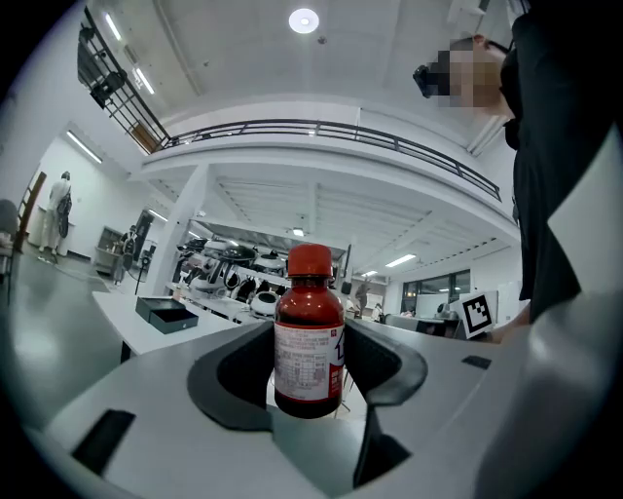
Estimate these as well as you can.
Input: Compute the norm of the vector from the small bottle at <310, 337> to the surface at <306, 239>. (in m)
Output: 1.30m
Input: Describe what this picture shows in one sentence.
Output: A wide-angle view from a gripper shows a small bottle between its dark jaws in a large white room with an upper railing, cluttered shelves, and a person in dark clothes on the right.
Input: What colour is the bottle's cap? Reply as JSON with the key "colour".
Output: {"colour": "red"}
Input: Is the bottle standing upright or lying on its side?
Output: Standing upright
Input: the surface at <374, 297> or the small bottle at <310, 337> nearer to camera
Output: The small bottle at <310, 337>
